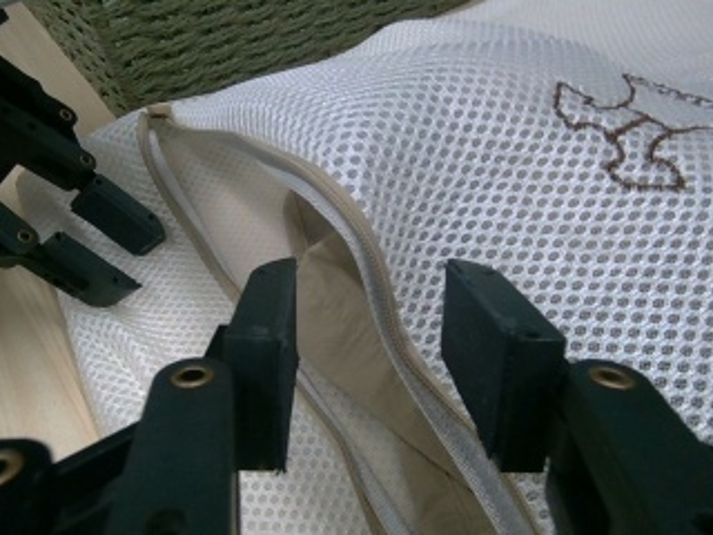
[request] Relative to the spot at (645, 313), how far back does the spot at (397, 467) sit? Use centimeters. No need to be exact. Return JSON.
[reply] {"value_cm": 6}
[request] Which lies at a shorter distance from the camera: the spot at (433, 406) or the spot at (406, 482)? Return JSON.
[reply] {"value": "spot at (433, 406)"}
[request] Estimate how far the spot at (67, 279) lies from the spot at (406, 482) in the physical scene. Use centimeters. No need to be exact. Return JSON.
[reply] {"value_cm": 15}
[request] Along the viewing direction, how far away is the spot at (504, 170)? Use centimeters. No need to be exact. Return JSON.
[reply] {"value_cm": 14}
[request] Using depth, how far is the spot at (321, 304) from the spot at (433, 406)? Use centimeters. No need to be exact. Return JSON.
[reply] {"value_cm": 8}
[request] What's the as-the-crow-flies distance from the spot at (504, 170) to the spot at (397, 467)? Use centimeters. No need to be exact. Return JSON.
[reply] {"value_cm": 10}
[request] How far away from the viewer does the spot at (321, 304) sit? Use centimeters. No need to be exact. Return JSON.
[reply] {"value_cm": 18}
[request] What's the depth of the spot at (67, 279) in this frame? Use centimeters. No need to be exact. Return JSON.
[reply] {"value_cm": 18}
